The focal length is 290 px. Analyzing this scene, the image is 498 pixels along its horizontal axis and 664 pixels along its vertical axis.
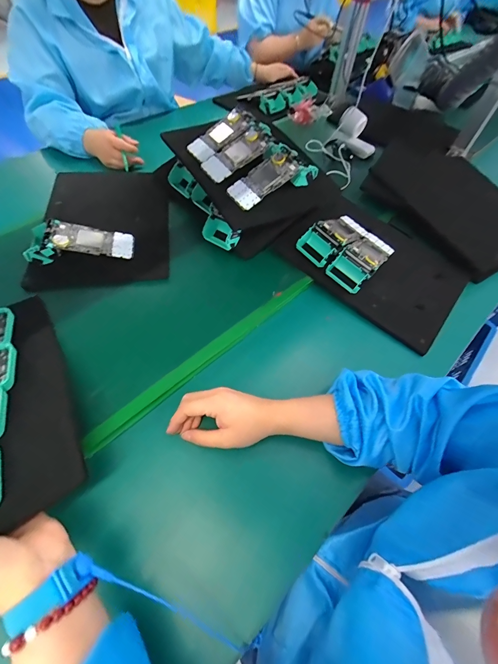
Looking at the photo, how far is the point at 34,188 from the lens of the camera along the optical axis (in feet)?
2.445

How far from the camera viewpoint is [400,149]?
0.816m

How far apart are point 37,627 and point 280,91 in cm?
122.6

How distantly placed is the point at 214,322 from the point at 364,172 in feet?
1.754

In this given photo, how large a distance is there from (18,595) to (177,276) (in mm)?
464

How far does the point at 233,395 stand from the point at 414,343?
343mm

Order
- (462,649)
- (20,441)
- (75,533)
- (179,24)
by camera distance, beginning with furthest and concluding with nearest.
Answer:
1. (179,24)
2. (75,533)
3. (20,441)
4. (462,649)

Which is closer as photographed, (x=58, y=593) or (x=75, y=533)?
(x=58, y=593)

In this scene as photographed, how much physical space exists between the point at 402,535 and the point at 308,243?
48.7 centimetres

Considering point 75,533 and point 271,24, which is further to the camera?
point 271,24

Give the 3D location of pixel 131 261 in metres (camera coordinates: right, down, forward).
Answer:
(-0.223, -0.134, 0.546)

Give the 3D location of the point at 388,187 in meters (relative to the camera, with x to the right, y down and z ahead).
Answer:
(0.324, -0.335, 0.666)

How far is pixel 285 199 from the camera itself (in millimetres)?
560

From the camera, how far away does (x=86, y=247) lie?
1.695ft

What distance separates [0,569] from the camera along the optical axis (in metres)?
0.235

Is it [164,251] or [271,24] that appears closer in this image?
[164,251]

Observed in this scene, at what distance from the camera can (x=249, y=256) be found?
1.885 feet

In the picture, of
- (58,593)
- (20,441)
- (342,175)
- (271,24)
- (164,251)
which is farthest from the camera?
(271,24)

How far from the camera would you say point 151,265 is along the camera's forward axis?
55.6cm

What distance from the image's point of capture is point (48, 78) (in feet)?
2.359

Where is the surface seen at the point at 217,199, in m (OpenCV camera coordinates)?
(-0.059, -0.246, 0.533)

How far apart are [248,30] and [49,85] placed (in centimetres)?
89.9

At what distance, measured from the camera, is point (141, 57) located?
0.796 meters
